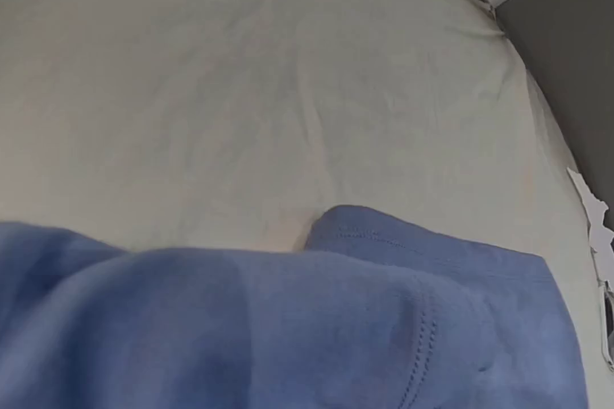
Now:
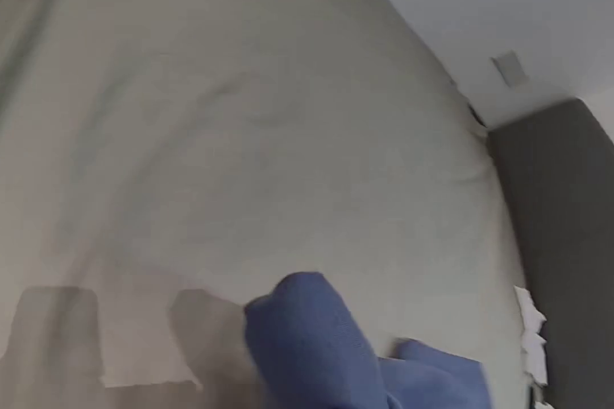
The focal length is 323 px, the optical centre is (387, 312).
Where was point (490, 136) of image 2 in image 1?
[497, 11]
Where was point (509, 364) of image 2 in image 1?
[578, 268]
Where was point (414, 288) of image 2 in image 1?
[378, 131]
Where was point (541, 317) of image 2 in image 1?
[603, 206]
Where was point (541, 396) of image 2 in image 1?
out of view
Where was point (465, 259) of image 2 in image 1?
[486, 114]
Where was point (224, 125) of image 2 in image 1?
out of view
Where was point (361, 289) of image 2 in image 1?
[209, 129]
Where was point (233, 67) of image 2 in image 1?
out of view
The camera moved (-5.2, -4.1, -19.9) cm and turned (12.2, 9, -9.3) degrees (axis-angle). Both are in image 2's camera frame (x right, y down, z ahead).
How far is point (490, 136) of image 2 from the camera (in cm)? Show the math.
In image 1: (497, 11)
Lens distortion: too large to triangulate
Depth ≈ 131.7 cm
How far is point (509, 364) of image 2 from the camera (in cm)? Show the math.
In image 1: (578, 268)
Lens distortion: too large to triangulate
Depth ≈ 64.6 cm
